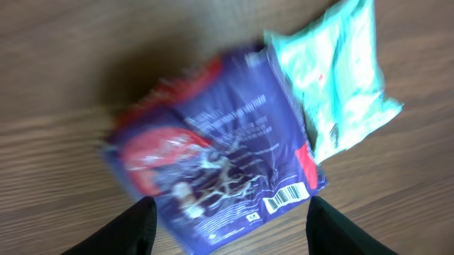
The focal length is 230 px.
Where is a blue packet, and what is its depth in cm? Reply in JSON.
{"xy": [207, 149], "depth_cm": 13.3}
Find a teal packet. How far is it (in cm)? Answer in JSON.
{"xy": [327, 55], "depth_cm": 15.6}
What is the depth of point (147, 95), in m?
0.173
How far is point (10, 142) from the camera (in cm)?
17.1
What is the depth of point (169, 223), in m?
0.149
